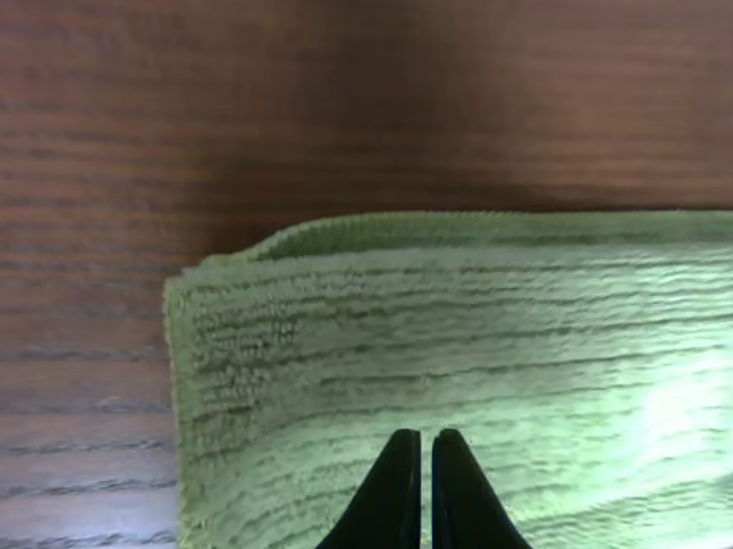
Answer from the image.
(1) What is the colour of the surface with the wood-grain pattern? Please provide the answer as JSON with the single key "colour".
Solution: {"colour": "brown"}
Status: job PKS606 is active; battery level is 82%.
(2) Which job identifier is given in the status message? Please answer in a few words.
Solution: Job PKS606
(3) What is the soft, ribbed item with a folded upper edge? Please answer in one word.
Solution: Cloth
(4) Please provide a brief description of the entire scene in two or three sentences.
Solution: A light green, ribbed cloth lies on a brown surface with a wood-grain appearance. The dark tips of a gripper are visible at the bottom of the image, and bright light falls on the right side of the cloth.
(5) How far are the cloth at (548, 382) and the surface at (364, 38) from each other?
Solution: 114 mm
